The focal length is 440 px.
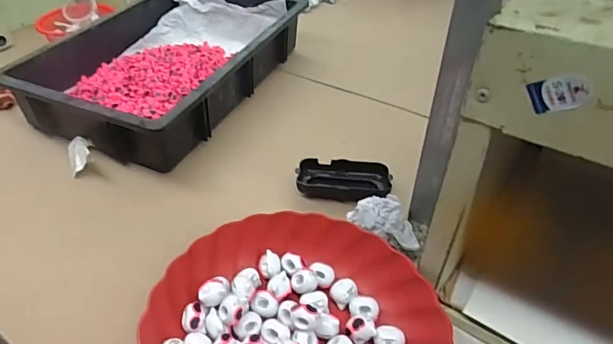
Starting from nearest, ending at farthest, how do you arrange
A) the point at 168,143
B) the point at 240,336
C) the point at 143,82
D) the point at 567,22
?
1. the point at 567,22
2. the point at 240,336
3. the point at 168,143
4. the point at 143,82

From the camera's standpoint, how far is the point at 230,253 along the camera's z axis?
0.444m

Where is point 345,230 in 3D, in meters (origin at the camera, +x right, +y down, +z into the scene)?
(0.037, 0.058, 0.446)

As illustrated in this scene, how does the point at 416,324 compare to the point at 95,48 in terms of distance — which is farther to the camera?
the point at 95,48

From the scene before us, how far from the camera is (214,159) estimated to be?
1.932 feet

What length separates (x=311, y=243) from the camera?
0.454m

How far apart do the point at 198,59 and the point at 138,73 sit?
4.24 inches

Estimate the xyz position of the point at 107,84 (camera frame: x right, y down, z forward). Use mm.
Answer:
(-326, -143, 684)

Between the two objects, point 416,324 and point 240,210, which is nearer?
point 416,324

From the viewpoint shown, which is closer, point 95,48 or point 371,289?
point 371,289

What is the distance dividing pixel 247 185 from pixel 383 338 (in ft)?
0.841

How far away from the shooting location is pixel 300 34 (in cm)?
87.7

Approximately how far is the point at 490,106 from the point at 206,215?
0.383 meters

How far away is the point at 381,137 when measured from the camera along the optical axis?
2.091 ft

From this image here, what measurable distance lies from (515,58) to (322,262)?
0.255 metres

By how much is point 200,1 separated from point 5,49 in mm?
419

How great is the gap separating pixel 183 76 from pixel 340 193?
355 mm

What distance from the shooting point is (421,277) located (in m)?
0.401

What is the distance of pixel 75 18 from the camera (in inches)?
30.34

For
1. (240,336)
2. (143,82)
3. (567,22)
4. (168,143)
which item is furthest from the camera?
(143,82)

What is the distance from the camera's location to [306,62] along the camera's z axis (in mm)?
794

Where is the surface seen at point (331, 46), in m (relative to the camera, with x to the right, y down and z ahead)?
(0.045, -0.235, 0.819)

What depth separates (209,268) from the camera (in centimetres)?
42.9
